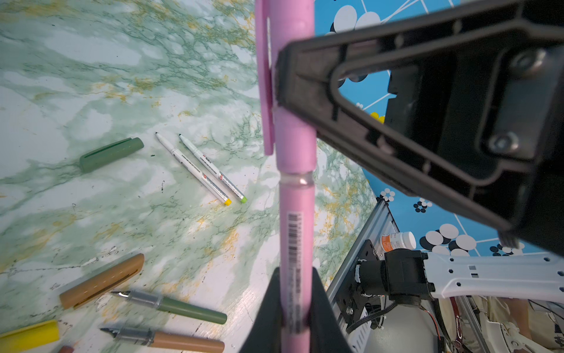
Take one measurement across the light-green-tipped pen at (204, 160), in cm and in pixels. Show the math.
Actual size ≈ 13.0 cm
Edges: (179, 135), (245, 201)
Size in the image = √((245 - 179)² + (201 - 135)²) = 93 px
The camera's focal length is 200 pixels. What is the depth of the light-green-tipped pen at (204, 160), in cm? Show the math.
Distance = focal length · actual size / size in the image = 200 · 13.0 / 93 = 28.0 cm
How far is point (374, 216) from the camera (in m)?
0.61
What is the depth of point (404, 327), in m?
0.51
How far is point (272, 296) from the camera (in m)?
0.07
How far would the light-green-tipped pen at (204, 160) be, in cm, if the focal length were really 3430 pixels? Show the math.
Distance = focal length · actual size / size in the image = 3430 · 13.0 / 93 = 479.5 cm
